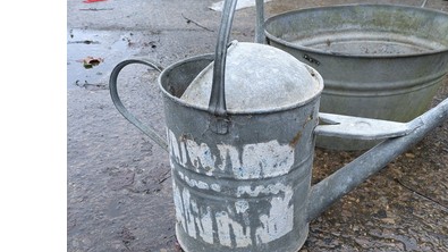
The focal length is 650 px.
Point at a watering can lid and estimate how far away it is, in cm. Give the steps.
Pixel: (258, 81)
Opposite edges: (186, 89), (320, 76)
Size in the image = √((320 - 186)² + (89 - 76)²) = 135 px
True size ≈ 22.6 cm
Distance from the camera = focal length · true size / size in the image = 650 · 22.6 / 135 = 108.8 cm
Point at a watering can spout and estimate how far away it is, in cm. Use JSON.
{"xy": [385, 152], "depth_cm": 121.3}
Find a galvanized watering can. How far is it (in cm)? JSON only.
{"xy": [260, 144], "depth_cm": 107.9}
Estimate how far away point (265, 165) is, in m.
1.105
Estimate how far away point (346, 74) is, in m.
1.438
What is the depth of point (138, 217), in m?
1.361
